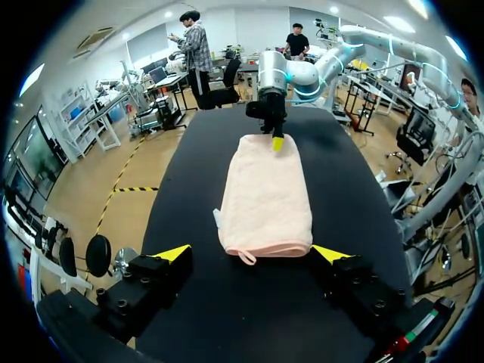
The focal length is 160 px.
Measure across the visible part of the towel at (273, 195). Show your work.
Real span ~ 19.2 cm
Edges: (221, 204), (306, 190)
Span in the image = sqrt((306 - 221)**2 + (204 - 190)**2) = 86 px
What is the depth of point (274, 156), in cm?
41.8
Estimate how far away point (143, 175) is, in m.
1.45
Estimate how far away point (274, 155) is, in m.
0.42
